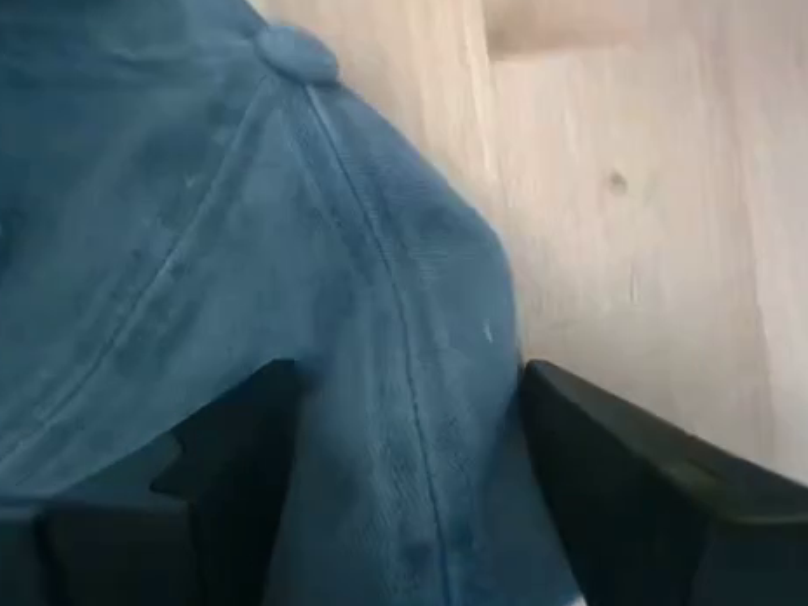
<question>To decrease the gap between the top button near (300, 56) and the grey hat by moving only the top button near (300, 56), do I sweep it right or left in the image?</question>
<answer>Left.</answer>
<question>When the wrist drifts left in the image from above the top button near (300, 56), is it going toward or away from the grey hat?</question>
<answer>Toward.</answer>
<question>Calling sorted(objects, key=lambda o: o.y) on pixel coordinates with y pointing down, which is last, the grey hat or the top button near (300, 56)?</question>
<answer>The grey hat.</answer>
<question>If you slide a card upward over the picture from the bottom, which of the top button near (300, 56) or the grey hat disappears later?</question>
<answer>The top button.</answer>
